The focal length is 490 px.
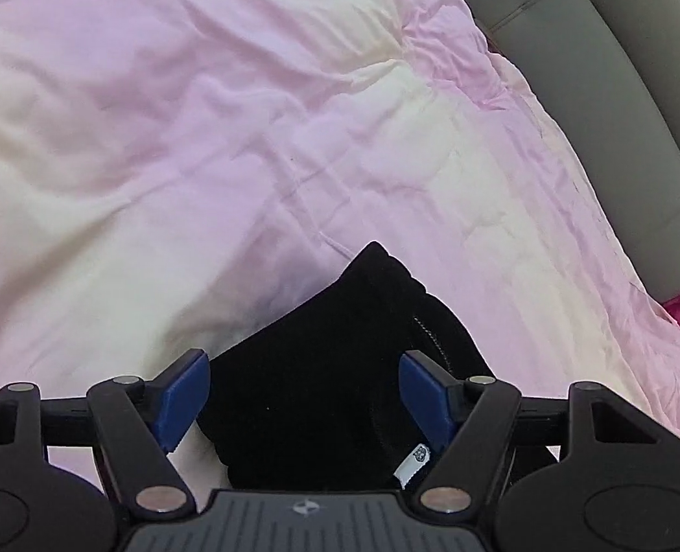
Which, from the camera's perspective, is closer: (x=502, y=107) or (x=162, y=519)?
(x=162, y=519)

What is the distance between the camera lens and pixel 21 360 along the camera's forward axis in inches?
6.83

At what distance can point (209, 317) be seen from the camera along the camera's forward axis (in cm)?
25.3

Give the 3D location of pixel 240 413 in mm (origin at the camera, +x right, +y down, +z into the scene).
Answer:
(-48, 67, 227)

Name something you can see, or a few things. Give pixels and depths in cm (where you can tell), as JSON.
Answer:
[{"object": "pink-and-cream quilted bed", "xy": [107, 134], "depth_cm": 23.6}, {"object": "pants", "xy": [321, 381]}, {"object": "grey headboard", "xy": [627, 69], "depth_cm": 93.0}]

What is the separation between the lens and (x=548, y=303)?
57.6 cm

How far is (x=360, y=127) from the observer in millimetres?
423

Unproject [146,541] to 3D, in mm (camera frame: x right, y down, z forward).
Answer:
(-24, 34, 52)

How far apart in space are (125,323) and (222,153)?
0.134m

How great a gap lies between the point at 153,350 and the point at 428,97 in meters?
0.473

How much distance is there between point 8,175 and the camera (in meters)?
0.183

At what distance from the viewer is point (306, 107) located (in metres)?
0.373

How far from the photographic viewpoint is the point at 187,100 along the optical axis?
28.8 cm

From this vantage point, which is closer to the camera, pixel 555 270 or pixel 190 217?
pixel 190 217

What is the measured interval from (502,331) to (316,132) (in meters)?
0.271

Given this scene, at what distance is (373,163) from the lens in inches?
16.42

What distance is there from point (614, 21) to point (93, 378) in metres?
1.226

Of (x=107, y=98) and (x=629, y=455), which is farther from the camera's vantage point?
(x=107, y=98)
